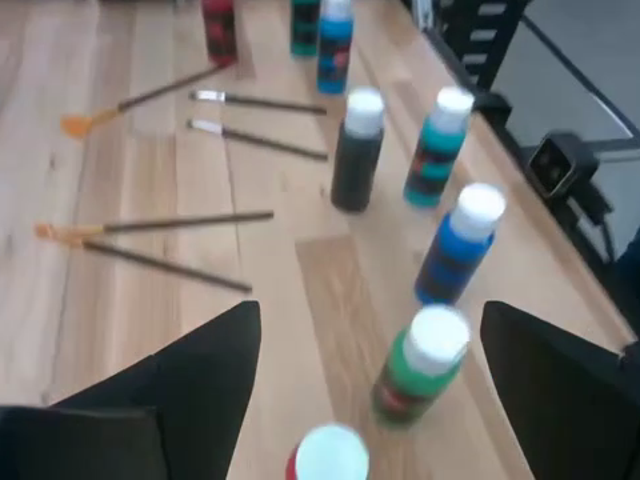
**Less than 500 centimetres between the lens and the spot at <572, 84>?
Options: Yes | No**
Yes

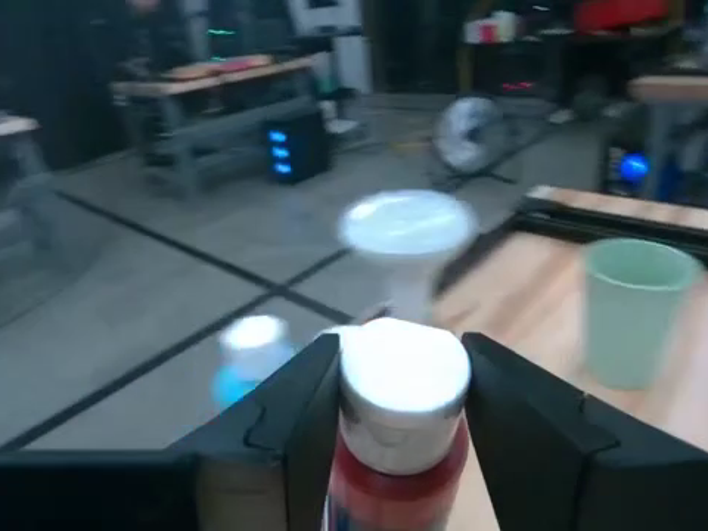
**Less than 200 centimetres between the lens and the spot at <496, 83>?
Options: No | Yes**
No

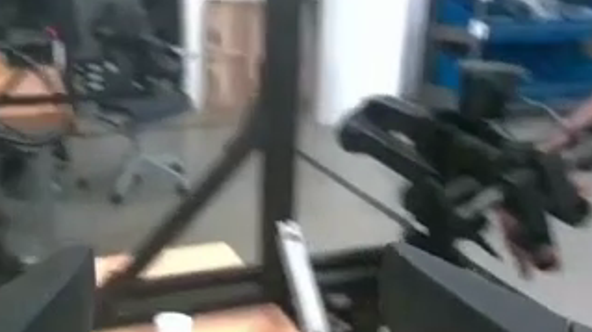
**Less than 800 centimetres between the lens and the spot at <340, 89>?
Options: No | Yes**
Yes

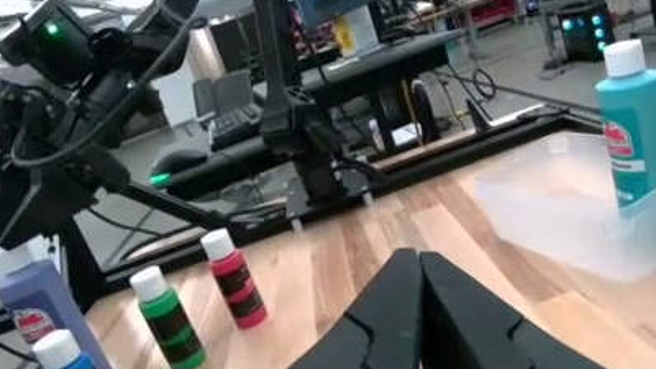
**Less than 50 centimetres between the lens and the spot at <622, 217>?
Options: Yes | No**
Yes

